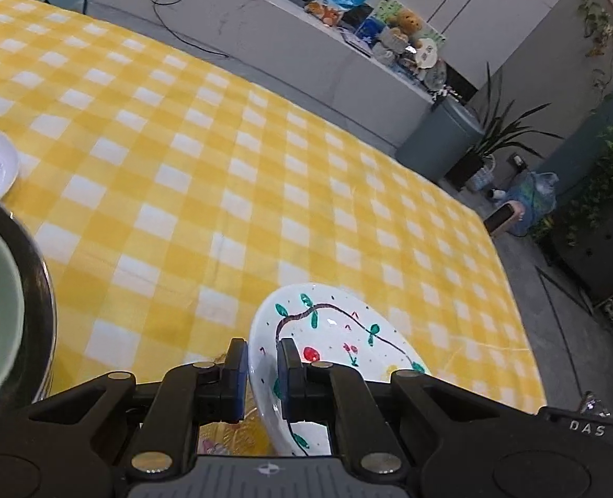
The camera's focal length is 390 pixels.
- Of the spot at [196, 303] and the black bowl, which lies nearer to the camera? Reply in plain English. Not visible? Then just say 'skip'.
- Of the spot at [196, 303] and the black bowl, nearest the camera position is the black bowl.
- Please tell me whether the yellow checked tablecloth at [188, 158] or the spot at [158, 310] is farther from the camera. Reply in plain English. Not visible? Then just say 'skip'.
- Between the yellow checked tablecloth at [188, 158] and the spot at [158, 310], the more distant from the lens is the yellow checked tablecloth at [188, 158].
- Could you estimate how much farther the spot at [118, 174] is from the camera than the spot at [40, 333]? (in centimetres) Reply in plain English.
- Relative to the spot at [40, 333], the spot at [118, 174] is further back by 18 cm.
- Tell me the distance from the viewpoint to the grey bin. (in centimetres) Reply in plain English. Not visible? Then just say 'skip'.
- The grey bin appears at a camera distance of 159 cm.
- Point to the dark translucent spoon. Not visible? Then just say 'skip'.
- skip
